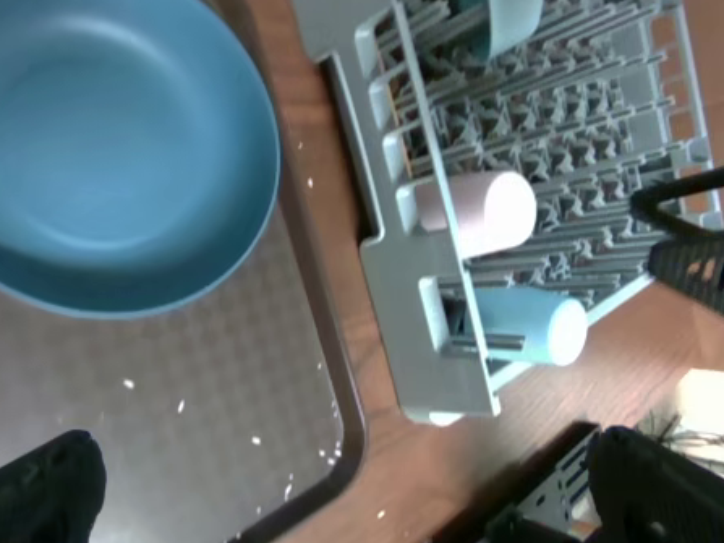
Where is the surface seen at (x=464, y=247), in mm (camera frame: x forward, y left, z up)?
(405, -77, 19)

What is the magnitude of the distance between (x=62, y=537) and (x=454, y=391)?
353 millimetres

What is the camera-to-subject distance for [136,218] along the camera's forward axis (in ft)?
1.087

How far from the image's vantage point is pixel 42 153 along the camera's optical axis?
0.985ft

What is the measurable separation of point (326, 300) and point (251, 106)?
0.154m

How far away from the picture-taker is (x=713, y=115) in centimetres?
75.5

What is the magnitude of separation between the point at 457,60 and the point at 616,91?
11.29 inches

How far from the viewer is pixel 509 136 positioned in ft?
1.790

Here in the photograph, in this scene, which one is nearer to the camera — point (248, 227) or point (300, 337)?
point (248, 227)

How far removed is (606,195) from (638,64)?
0.161 m

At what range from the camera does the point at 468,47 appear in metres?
0.471

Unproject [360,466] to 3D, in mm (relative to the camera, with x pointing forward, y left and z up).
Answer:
(416, 2, -154)

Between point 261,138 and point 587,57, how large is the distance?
0.467 m

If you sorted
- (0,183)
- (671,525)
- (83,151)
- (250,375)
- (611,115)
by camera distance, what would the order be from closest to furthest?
(671,525) → (0,183) → (83,151) → (250,375) → (611,115)

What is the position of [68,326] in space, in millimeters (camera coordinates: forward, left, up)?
(305, 175, -33)

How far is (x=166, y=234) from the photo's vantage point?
0.340 meters

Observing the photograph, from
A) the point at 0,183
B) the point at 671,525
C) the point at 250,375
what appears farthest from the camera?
the point at 250,375

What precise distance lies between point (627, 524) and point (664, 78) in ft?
2.387

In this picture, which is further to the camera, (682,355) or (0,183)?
(682,355)

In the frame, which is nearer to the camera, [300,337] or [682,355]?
[300,337]

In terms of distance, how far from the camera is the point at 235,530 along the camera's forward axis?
1.187ft

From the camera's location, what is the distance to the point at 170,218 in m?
0.343

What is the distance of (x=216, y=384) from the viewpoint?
359 mm
